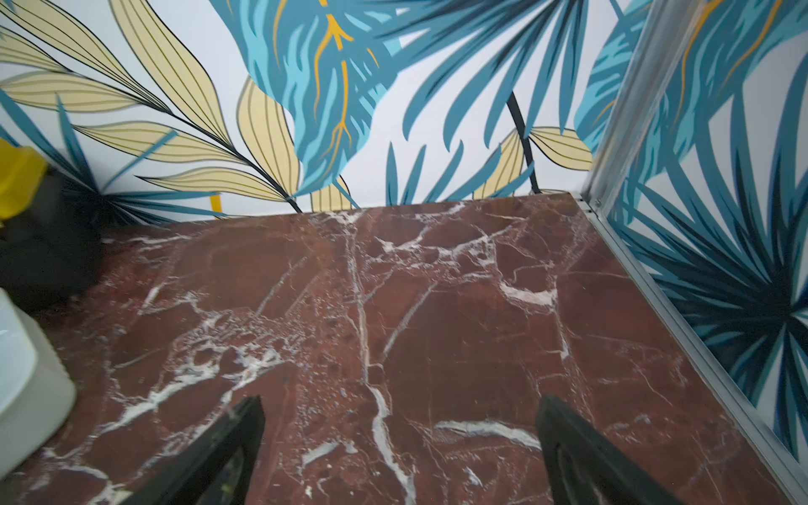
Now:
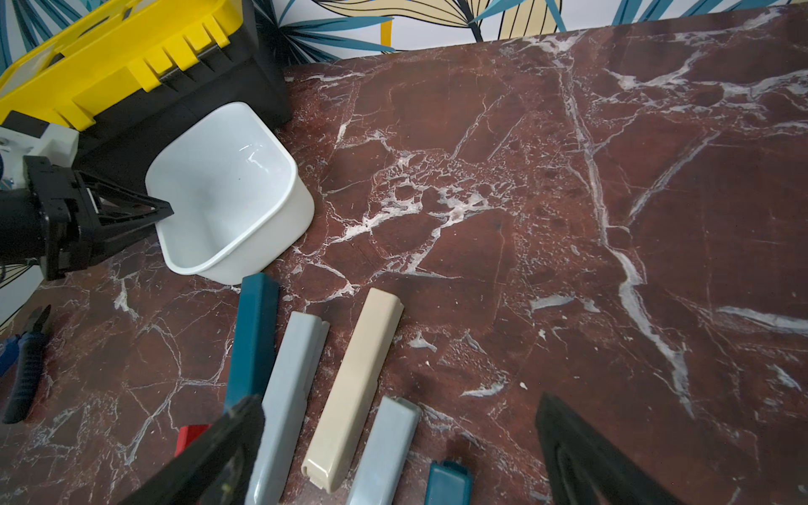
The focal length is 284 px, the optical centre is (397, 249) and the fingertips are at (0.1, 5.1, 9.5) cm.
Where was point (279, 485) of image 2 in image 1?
out of view
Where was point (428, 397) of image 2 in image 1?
out of view
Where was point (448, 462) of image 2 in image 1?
out of view
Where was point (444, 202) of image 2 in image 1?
[240, 361]
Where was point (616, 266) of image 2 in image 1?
[372, 402]
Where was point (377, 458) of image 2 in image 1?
out of view
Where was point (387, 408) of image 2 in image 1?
out of view
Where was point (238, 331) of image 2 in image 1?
out of view
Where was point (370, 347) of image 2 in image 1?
out of view
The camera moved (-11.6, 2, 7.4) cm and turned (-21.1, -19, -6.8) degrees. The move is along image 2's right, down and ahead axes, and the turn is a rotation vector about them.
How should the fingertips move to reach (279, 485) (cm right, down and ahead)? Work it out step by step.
Same point in image 1: out of view, so can't triangulate
Depth by eye ≈ 23.0 cm
Right of the camera ≈ -9.6 cm
Down from the camera ≈ 17.9 cm
From the fingertips = (right, down, depth) - fingertips = (-9.6, 17.9, 23.0) - (0.1, 5.1, 9.5) = (-9.7, 12.8, 13.5) cm
Between the fingers? no
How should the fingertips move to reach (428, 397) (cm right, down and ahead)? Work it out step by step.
Same point in image 1: out of view, so can't triangulate
Depth by eye ≈ 23.3 cm
Right of the camera ≈ 2.6 cm
Down from the camera ≈ 11.3 cm
From the fingertips = (right, down, depth) - fingertips = (2.6, 11.3, 23.3) - (0.1, 5.1, 9.5) = (2.5, 6.2, 13.8) cm
Between the fingers? no
